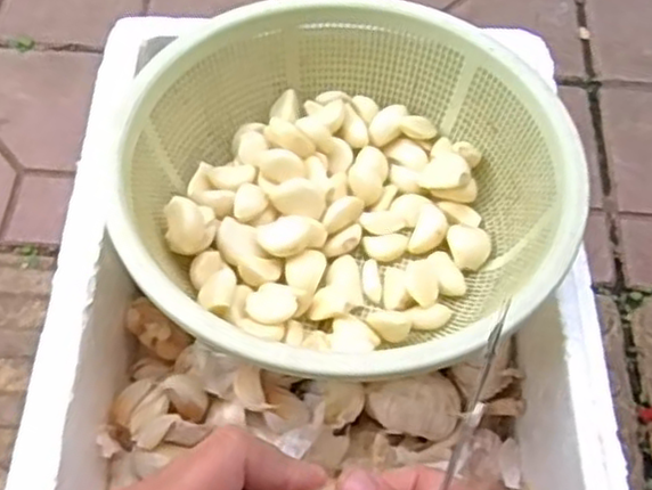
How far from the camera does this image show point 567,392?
0.398 metres

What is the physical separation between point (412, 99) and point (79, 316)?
258 mm

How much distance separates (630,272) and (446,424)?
524 mm

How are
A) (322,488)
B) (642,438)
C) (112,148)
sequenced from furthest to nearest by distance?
(642,438) → (112,148) → (322,488)

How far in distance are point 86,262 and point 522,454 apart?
0.906 feet

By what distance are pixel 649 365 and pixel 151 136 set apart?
626 millimetres

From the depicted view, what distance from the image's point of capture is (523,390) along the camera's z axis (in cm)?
47.1

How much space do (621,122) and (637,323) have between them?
0.279 meters

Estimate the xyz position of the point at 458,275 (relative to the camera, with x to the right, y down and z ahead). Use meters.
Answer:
(0.081, 0.018, 0.478)

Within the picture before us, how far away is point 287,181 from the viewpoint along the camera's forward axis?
483 mm

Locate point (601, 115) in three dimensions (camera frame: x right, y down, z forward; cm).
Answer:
(35.4, -16.7, 101.3)

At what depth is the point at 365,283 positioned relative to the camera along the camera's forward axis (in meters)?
0.475

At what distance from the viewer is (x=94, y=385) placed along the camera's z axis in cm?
42.8

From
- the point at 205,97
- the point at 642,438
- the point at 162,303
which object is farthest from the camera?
the point at 642,438

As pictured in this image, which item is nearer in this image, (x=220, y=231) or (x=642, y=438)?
(x=220, y=231)

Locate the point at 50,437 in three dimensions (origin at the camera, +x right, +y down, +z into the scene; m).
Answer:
(-0.131, 0.092, 0.373)

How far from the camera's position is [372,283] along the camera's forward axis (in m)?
0.475

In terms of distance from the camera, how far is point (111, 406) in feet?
1.489

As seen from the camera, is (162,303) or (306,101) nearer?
(162,303)

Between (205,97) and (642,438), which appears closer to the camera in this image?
(205,97)

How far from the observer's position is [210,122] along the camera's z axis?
1.662ft

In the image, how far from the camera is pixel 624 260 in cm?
90.4

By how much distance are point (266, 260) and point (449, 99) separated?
0.533ft
